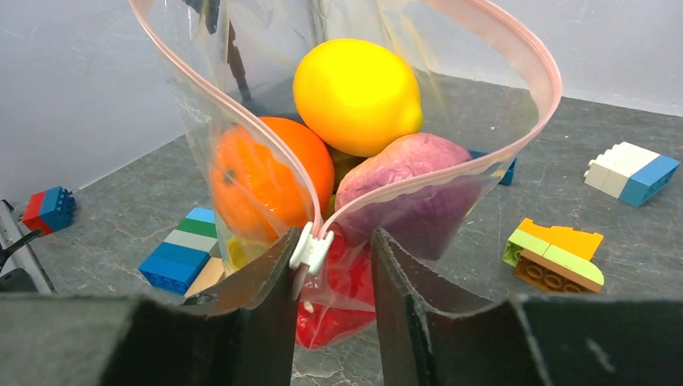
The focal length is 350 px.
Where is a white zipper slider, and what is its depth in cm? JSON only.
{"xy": [312, 248], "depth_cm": 12.2}
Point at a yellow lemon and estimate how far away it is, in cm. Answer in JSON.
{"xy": [357, 90], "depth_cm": 18.8}
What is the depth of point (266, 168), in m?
0.173
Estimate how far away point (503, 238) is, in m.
0.368
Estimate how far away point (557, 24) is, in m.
0.554
